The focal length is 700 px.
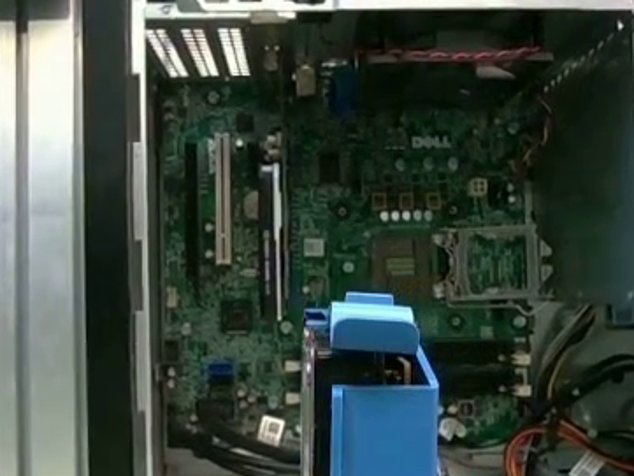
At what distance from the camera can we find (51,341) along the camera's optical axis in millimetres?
468

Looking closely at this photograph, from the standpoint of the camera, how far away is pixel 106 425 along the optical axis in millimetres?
299

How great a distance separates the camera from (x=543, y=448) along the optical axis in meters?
0.44

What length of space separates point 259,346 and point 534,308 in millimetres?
190

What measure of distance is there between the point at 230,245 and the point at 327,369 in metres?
0.32

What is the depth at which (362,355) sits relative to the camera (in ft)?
0.44

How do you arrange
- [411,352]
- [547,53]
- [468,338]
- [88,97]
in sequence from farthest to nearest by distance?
[468,338], [547,53], [88,97], [411,352]

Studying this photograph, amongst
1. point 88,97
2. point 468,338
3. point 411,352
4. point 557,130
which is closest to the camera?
point 411,352

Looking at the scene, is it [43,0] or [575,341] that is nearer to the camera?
[575,341]

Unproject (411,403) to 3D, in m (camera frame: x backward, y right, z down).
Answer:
(-0.127, 0.017, 0.030)

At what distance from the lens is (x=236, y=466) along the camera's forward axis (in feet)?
1.27

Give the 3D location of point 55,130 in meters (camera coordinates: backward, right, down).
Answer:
(-0.481, -0.180, -0.074)

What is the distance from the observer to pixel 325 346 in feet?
0.46

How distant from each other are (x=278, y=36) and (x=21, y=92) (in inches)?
8.43

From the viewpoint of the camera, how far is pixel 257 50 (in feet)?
1.33

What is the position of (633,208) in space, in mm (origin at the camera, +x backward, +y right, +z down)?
(-337, 154, -14)

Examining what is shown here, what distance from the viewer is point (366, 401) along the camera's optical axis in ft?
0.42

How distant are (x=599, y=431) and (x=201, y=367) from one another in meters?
0.28

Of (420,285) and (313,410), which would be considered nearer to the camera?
(313,410)

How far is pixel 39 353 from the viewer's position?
1.532ft

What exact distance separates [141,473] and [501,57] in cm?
25.2

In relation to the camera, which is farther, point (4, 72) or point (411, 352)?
point (4, 72)

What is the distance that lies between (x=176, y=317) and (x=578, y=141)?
0.27 meters
